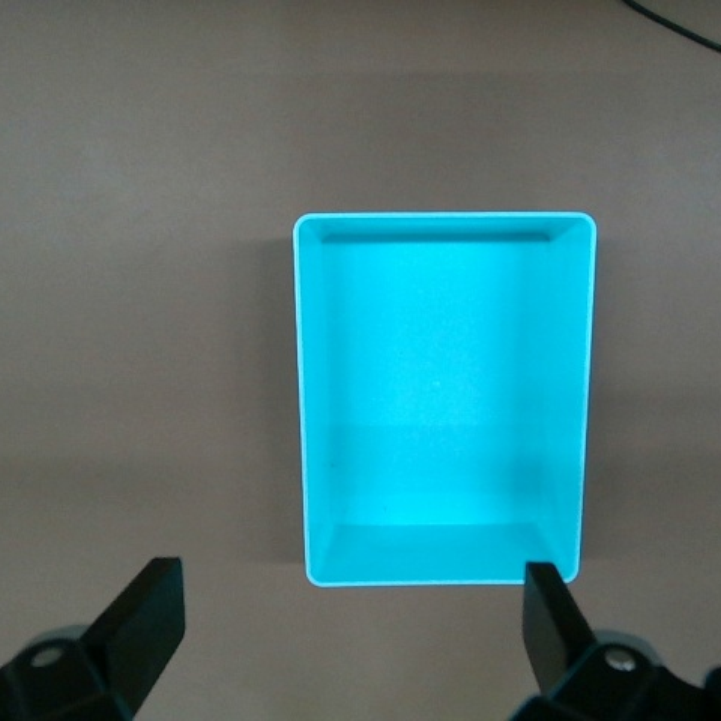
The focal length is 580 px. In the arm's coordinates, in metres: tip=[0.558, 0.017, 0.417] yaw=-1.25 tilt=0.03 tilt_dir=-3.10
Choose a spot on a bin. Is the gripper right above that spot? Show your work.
Bin: pixel (442, 256)
Spot straight below the gripper: (385, 364)
Error right in the picture ≈ 0.057 m
Error up in the picture ≈ 0.103 m
Picture right, in the arm's axes = (cos(yaw), sin(yaw)) = (cos(-1.25), sin(-1.25)) = (0.315, -0.949)
Picture up, in the arm's axes = (-sin(yaw), cos(yaw)) = (0.949, 0.315)
Move = error right * picture right + error up * picture up = 0.057 * (0.315, -0.949) + 0.103 * (0.949, 0.315) = (0.116, -0.022) m
New position = tip + move = (0.558, 0.017) + (0.116, -0.022) = (0.674, -0.005) m
Length of the move = sqrt(0.116^2 + (-0.022)^2) = 0.118 m
Lined up (within 0.02 m)? 0.118 >= 0.02, so no
